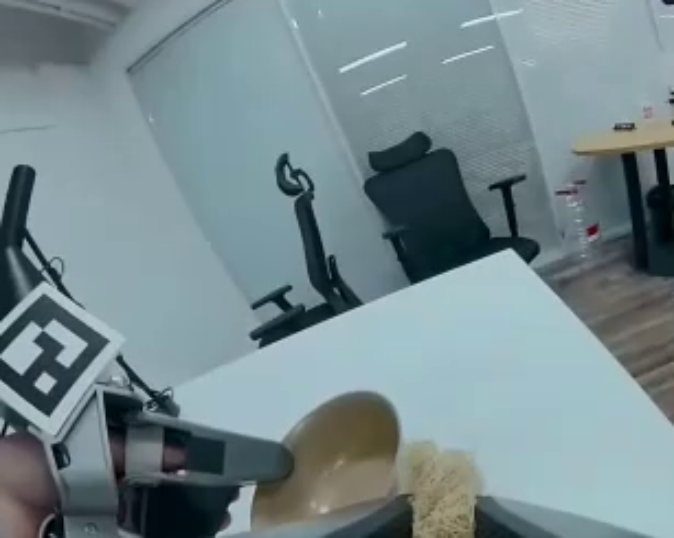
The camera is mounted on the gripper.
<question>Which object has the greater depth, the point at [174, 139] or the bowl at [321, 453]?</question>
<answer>point at [174, 139]</answer>
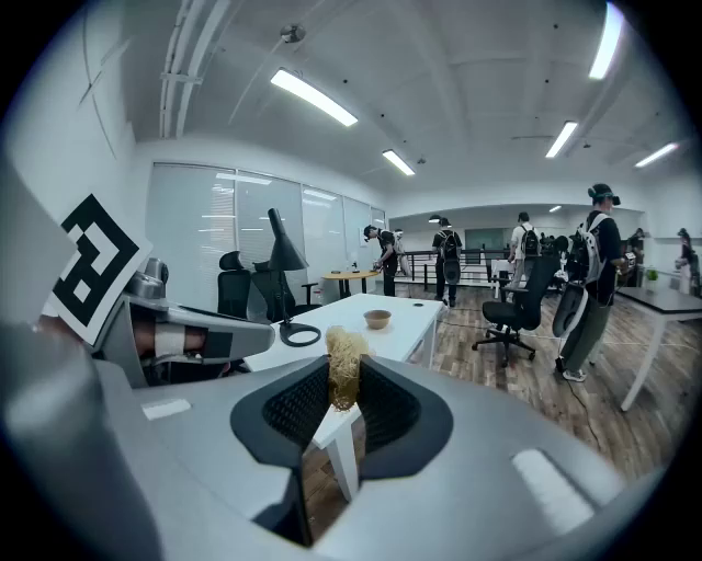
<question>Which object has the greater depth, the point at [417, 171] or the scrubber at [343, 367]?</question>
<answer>point at [417, 171]</answer>
